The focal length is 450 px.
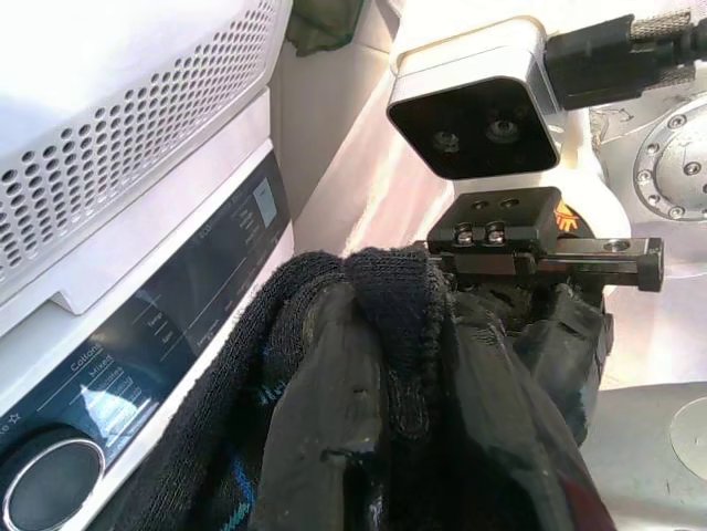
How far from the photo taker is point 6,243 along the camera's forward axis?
16.5cm

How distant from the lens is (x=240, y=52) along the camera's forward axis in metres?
0.250

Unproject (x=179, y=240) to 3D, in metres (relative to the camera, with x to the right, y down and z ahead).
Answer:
(-0.113, -0.015, 0.286)

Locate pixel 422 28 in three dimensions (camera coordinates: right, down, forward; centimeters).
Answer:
(1.7, -6.3, 11.9)

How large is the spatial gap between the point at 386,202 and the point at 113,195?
263mm

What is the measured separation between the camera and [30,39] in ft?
0.427

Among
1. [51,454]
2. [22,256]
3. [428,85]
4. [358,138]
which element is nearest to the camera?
[428,85]

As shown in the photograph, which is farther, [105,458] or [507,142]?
[105,458]

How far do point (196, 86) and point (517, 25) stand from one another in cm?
17.4

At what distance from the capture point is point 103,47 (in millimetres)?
156

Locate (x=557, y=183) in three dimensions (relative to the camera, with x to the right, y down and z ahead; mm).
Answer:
(60, -24, 134)

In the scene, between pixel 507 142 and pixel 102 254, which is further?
pixel 102 254

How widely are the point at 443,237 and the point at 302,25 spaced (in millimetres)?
342

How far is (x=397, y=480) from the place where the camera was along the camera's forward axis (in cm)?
7.2

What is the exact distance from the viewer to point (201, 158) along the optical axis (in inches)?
10.78

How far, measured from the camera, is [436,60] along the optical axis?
0.112m

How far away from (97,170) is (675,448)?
324mm

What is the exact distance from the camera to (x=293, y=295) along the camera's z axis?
103 mm

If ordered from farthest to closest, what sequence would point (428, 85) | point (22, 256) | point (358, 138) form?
point (358, 138) → point (22, 256) → point (428, 85)

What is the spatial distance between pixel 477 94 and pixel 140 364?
0.259 meters

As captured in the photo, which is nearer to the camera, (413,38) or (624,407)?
(413,38)

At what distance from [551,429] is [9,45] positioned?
0.164 metres

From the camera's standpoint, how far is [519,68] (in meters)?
0.097
